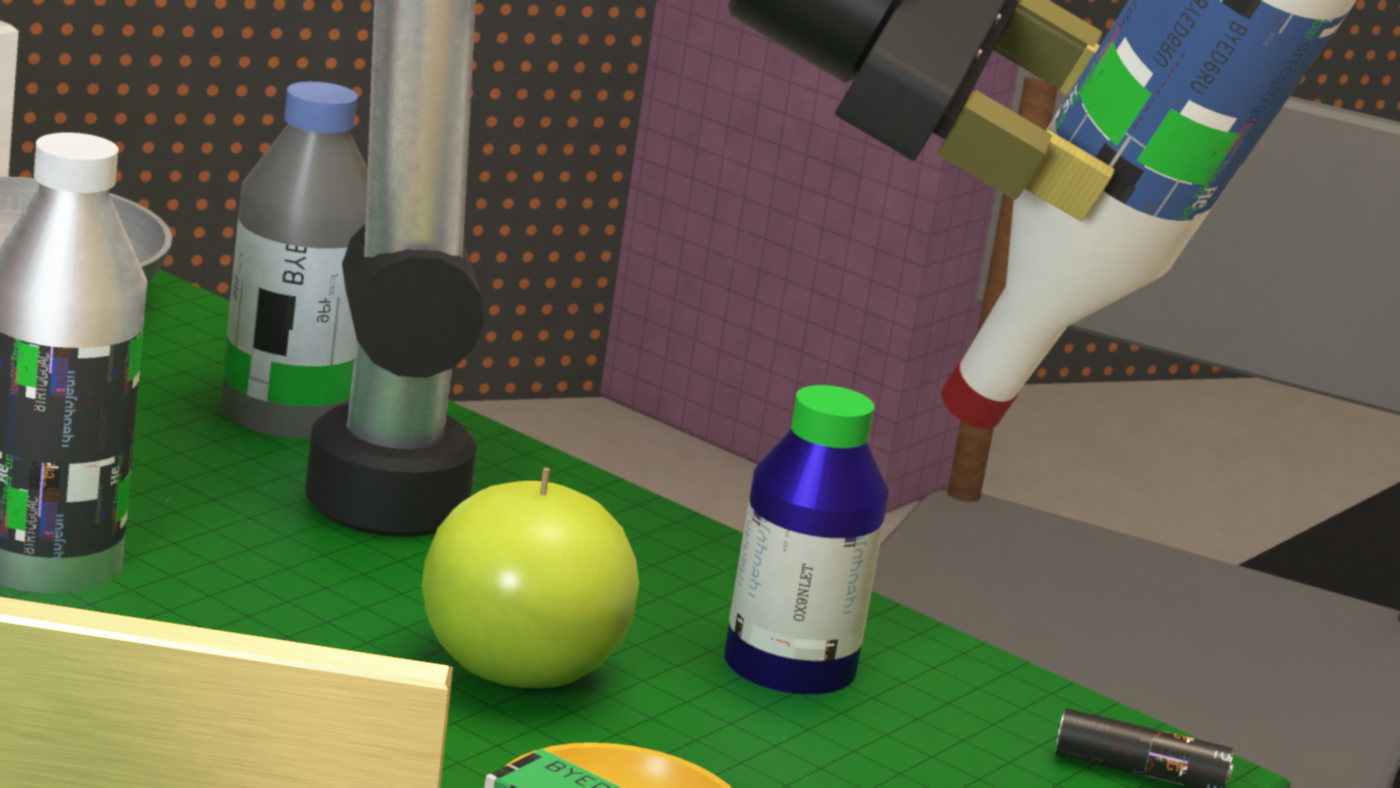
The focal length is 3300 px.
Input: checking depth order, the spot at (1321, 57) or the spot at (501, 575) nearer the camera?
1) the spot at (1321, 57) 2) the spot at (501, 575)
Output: 2
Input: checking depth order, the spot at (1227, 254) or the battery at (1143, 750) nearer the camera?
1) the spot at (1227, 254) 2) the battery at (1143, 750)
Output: 2
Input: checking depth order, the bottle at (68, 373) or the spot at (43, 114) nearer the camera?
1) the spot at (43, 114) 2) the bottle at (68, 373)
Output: 2
